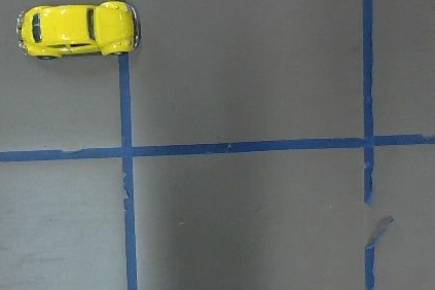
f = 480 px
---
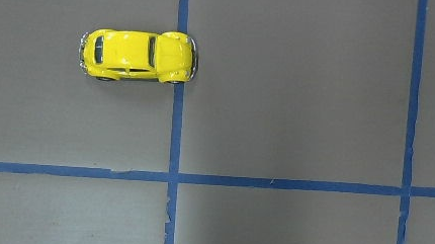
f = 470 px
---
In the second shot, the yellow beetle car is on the left.
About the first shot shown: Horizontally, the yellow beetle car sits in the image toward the left.
